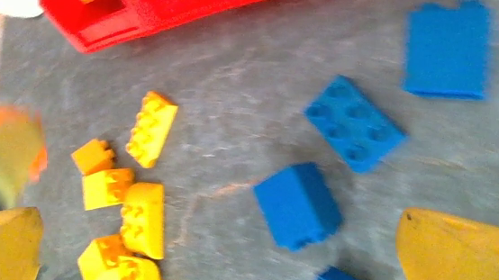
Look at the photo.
If the image were flipped left-to-right, on which side of the studded blue brick at column 448, row 39 would the blue lego at column 300, row 210 be, left or right? Answer: right
To stack the blue lego at column 300, row 210 on top of the studded blue brick at column 448, row 39, which way across the picture must the blue lego at column 300, row 210 be moved, right or left? Answer: right
